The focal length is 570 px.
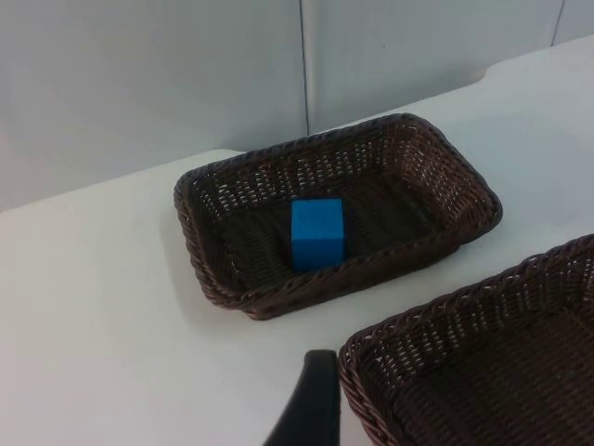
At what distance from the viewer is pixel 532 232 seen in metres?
0.606

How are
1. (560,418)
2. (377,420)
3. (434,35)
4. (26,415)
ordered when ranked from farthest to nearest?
(434,35)
(26,415)
(560,418)
(377,420)

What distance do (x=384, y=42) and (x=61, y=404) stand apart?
21.92 inches

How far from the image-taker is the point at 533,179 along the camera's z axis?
663 millimetres

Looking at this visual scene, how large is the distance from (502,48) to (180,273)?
1.864ft

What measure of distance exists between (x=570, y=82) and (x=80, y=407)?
2.401 ft

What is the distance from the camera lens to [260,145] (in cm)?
76.3

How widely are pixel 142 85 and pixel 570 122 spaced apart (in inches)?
20.81

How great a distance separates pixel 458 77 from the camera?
0.831 m

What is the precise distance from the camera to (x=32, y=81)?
0.587 meters

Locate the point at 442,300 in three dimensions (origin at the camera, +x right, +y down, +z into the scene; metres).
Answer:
(0.118, 0.056, 0.476)

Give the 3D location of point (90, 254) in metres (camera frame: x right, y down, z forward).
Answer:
(-0.228, 0.022, 0.620)

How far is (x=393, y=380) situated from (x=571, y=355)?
0.156 metres

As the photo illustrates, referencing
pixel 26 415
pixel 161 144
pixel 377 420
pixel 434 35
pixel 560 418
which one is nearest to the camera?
pixel 377 420

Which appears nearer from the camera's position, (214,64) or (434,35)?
(214,64)

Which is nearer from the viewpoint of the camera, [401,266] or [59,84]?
[401,266]

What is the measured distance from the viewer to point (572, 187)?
0.651 meters

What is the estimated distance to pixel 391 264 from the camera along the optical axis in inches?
20.56

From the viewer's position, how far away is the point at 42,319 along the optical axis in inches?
22.21

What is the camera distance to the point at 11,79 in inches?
22.71

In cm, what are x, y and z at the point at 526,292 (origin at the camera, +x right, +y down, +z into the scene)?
(19.7, 5.1, 50.0)

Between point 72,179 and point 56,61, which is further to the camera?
point 72,179

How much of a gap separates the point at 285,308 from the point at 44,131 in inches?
13.19
